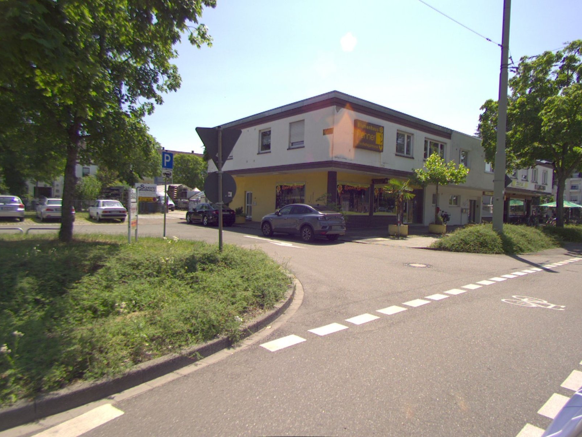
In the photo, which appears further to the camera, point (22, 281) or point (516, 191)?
point (516, 191)

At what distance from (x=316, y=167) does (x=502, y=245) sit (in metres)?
9.75

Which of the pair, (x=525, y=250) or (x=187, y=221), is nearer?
(x=525, y=250)

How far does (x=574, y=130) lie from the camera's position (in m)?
17.5

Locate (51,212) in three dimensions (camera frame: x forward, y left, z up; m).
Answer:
(21.48, 14.07, 0.34)

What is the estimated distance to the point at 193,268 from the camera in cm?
575

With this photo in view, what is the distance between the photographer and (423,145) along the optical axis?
23169 mm

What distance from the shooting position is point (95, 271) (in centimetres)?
517

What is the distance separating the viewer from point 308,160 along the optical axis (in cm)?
1949

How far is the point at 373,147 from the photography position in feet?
64.5

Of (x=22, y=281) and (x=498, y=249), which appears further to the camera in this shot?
(x=498, y=249)

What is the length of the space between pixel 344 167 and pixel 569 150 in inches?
551

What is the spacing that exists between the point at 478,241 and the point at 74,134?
15.6m

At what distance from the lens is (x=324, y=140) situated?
18490 millimetres

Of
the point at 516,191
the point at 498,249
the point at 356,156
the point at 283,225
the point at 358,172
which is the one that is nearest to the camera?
the point at 498,249

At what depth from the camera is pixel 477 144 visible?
27.8 meters

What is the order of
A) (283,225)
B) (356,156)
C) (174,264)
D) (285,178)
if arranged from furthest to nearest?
(285,178)
(356,156)
(283,225)
(174,264)

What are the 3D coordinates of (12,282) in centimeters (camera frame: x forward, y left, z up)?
(433, 328, -73)

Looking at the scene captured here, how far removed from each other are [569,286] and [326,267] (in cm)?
515

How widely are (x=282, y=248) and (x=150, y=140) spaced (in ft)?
19.2

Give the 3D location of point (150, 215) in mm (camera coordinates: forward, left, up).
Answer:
(33575, 12919, 319)

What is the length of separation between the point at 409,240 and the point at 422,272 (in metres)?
7.64

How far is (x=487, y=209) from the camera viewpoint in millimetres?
38262
